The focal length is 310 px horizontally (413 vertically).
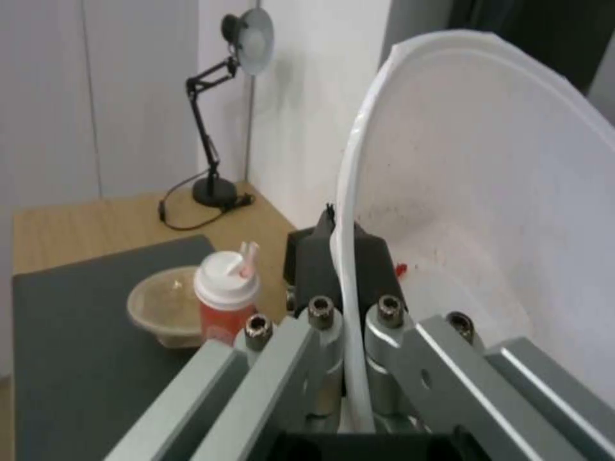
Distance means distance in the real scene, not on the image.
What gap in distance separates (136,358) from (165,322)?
0.064m

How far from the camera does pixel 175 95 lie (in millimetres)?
1322

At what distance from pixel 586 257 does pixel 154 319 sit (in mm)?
590

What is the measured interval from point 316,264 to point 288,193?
0.901m

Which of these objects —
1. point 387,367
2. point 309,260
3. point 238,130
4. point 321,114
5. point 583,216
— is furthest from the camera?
point 238,130

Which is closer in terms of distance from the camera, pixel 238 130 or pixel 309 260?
pixel 309 260

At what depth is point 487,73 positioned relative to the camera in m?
0.162

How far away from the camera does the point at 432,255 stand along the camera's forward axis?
19.9 centimetres

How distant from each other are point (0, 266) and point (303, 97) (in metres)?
1.216

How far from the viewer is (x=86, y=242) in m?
0.760

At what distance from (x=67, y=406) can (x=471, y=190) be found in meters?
0.586

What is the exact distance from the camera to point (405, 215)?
193mm

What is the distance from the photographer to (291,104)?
951 mm

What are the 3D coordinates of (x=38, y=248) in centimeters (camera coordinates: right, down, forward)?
(-62.7, 3.5, 71.6)

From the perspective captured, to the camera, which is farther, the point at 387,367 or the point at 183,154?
the point at 183,154

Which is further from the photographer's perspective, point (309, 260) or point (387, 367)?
point (309, 260)

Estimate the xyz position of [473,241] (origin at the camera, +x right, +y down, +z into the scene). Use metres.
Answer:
(0.107, 0.006, 0.201)

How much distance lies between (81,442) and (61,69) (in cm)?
104.5

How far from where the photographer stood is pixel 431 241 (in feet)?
0.654

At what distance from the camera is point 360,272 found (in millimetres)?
110

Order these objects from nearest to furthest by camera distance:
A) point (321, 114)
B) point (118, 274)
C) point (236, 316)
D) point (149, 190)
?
point (236, 316) < point (118, 274) < point (321, 114) < point (149, 190)

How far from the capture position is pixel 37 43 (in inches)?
39.73

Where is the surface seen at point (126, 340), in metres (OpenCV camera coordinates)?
(-0.336, 0.155, 0.570)
